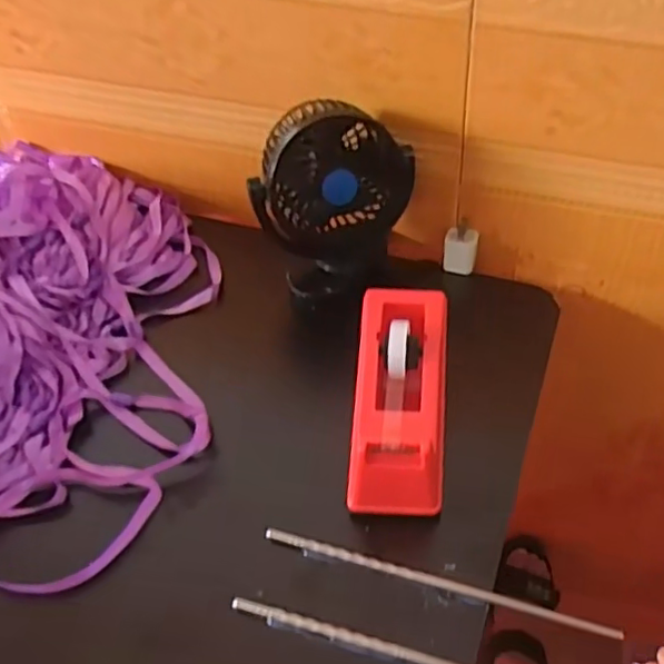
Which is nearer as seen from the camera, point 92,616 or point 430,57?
point 92,616

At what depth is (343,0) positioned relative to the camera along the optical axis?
0.521 meters

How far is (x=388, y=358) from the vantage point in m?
0.437

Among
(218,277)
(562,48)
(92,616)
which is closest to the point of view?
(92,616)

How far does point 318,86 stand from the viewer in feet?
1.861

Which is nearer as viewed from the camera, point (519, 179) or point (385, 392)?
point (385, 392)

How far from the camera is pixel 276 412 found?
0.527m

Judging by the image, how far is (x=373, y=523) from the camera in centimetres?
43.1

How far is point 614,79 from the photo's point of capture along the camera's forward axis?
0.482m

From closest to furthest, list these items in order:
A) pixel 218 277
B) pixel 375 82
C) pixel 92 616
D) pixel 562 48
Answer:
pixel 92 616 → pixel 562 48 → pixel 375 82 → pixel 218 277

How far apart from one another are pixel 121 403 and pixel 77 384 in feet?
0.126

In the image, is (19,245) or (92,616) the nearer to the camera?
(92,616)

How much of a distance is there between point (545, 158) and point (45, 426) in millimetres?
421

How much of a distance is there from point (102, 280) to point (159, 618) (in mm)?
296

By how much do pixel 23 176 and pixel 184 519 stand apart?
330mm

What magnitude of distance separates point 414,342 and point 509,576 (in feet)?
1.916

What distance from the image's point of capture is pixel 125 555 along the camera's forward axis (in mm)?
430

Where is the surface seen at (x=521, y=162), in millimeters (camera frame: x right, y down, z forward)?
(152, -131, 545)

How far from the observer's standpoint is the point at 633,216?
541 mm

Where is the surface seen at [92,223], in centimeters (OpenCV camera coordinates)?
(-20.3, -8.8, 63.6)

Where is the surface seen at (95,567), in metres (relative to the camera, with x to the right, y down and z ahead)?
(-0.145, 0.147, 0.418)

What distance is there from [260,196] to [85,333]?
175mm

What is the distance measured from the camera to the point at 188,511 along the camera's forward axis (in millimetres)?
450
